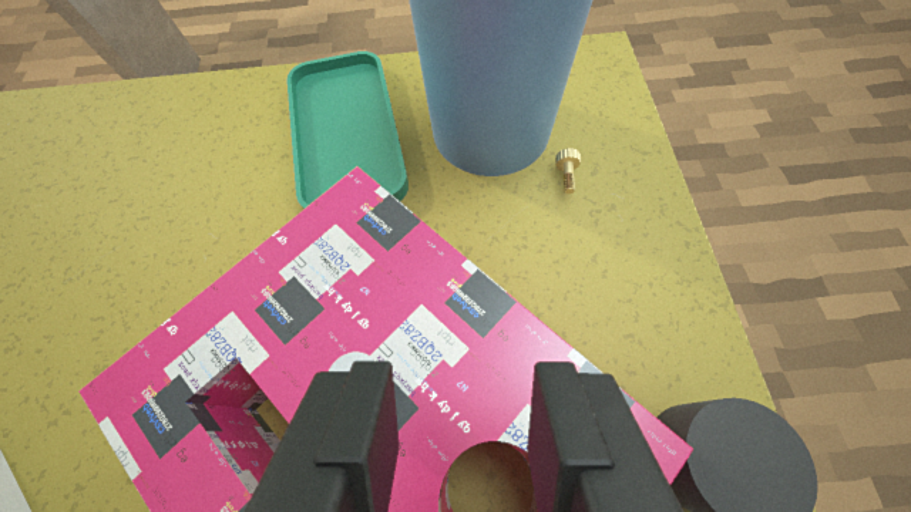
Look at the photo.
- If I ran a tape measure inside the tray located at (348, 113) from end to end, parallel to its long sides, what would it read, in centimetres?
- 11.8 cm
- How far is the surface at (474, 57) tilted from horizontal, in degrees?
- 88 degrees
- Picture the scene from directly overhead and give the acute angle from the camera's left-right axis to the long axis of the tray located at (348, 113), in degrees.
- 77 degrees
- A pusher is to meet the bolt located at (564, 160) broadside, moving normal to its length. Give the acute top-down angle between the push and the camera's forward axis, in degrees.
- 86 degrees
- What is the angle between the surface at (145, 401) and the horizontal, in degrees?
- 0 degrees
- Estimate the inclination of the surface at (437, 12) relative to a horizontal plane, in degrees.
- 88 degrees
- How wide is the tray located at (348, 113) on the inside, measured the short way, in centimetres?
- 5.9 cm
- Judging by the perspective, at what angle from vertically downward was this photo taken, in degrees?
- 24 degrees
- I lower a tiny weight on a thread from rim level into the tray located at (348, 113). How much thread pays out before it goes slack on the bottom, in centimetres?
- 0.8 cm
